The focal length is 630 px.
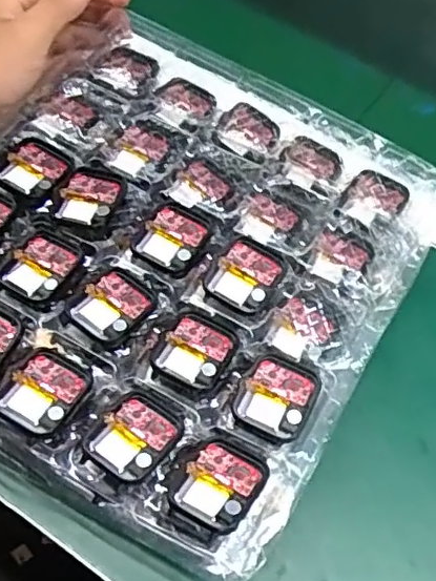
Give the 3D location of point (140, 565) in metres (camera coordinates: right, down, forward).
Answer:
(-0.042, 0.147, 0.326)

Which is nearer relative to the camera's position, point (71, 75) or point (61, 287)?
point (61, 287)

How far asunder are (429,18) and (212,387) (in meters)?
1.25

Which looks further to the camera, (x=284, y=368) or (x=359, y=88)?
(x=359, y=88)

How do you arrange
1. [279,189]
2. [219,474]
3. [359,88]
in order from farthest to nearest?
[359,88] → [279,189] → [219,474]

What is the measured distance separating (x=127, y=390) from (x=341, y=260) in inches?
5.97

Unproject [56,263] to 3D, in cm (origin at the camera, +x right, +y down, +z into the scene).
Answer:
(-9.1, -1.5, 35.3)

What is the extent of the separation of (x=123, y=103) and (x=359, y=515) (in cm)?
29.3

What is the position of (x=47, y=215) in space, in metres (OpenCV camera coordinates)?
(-0.098, -0.043, 0.364)

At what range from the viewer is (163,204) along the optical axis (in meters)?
0.38

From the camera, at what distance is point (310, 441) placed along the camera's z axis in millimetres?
315

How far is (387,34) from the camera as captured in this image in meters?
1.39

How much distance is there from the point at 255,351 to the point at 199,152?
0.14m

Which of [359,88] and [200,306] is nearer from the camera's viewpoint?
[200,306]

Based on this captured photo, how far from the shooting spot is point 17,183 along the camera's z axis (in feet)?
1.23

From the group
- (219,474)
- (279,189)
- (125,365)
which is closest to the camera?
(219,474)

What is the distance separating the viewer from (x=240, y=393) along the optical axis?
322 millimetres

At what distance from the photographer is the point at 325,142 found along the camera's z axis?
425 millimetres

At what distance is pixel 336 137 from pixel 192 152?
0.10 metres

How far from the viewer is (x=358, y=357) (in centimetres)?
34.0

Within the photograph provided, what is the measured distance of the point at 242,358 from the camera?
33.2cm

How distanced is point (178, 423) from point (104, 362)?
2.05 inches

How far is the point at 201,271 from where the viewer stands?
356 millimetres
